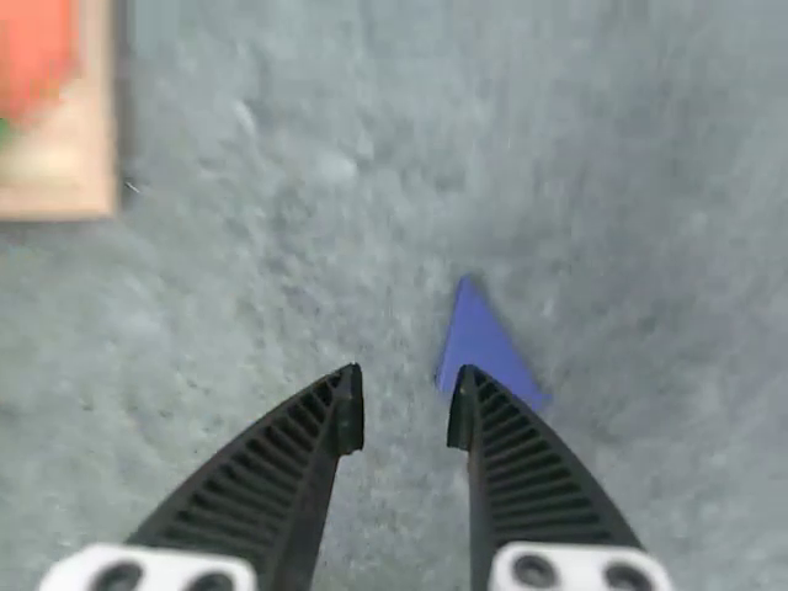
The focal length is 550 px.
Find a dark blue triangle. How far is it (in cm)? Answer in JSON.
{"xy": [477, 339], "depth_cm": 21.9}
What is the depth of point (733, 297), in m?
0.237
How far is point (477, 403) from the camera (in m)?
0.116
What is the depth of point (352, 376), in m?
0.126
